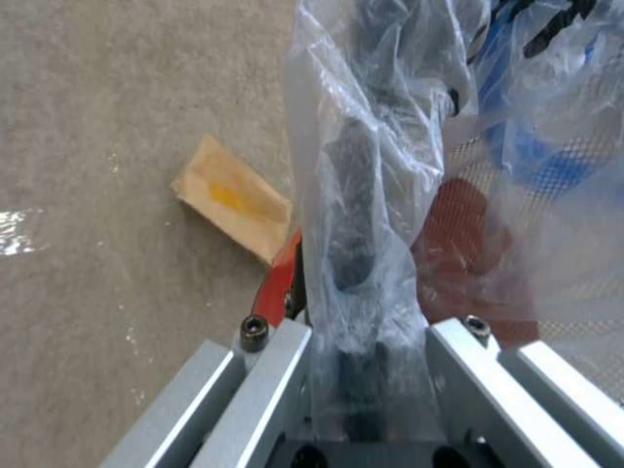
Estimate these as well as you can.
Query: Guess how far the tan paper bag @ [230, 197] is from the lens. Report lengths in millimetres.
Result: 420 mm
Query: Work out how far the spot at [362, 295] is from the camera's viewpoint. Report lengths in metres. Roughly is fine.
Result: 0.10 m
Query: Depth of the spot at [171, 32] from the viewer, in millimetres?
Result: 565 mm
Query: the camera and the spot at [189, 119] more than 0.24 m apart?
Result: yes
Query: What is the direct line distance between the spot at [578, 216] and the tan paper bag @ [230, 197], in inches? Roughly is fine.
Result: 14 in
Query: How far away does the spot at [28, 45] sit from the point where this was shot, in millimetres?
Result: 450 mm
